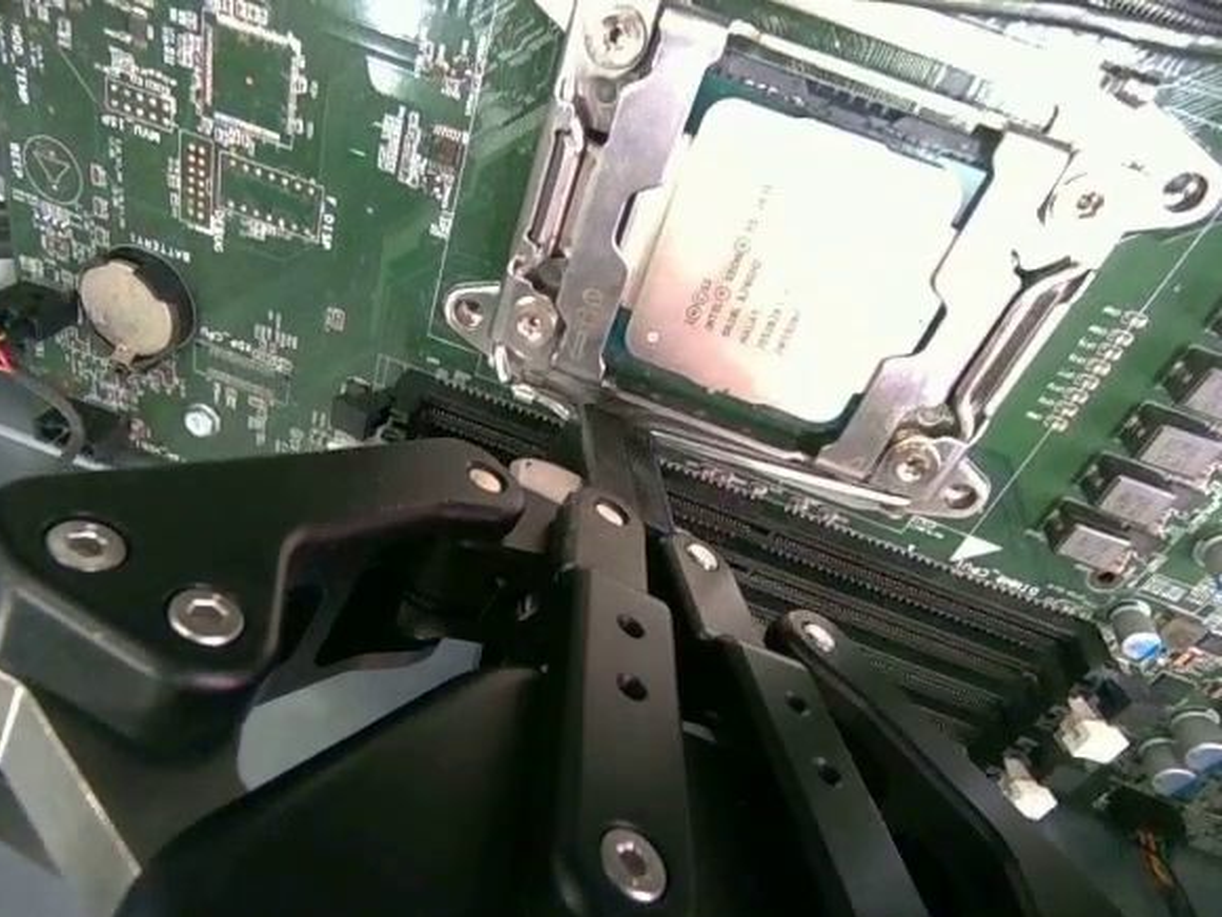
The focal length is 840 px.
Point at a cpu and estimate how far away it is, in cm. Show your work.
Pixel: (800, 253)
Endpoints: (746, 400), (837, 128)
Size in the image = √((837 - 746)² + (400 - 128)²) = 287 px
Real size ≈ 4.3 cm
Distance = focal length · real size / size in the image = 840 · 4.3 / 287 = 12.6 cm
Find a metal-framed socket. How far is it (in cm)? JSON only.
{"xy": [560, 202], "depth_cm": 13.2}
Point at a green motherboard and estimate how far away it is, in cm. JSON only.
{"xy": [297, 190], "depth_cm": 14.8}
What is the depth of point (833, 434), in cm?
14.4
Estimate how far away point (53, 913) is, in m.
0.12
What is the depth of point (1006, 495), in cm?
14.8
